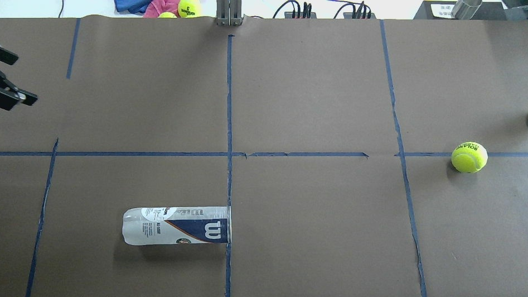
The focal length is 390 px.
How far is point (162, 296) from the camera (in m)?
0.788
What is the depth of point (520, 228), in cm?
83.5
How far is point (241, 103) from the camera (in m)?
0.944
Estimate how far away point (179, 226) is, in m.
0.759
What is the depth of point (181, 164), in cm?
88.9
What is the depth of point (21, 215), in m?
0.838
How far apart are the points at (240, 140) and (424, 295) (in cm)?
51.0
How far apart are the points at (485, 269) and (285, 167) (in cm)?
46.6
